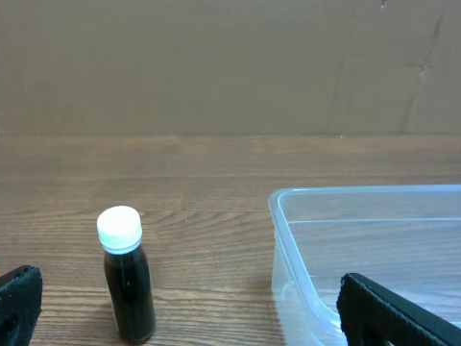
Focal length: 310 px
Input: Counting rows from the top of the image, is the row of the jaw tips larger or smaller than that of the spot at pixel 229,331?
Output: The row number is smaller for the jaw tips.
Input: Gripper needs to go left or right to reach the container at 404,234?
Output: Should be right.
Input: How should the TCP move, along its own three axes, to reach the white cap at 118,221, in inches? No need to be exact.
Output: In the end effector's own frame, reaching the white cap at 118,221 takes a move of 2 inches to the left, 2 inches down and 4 inches forward.
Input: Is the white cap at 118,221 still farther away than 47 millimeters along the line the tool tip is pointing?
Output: Yep
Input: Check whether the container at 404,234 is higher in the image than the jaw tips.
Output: Yep.
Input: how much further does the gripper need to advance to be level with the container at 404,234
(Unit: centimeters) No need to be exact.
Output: About 15 centimeters.
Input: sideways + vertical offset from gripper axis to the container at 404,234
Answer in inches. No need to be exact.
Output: Move 7 inches to the right and 4 inches down.
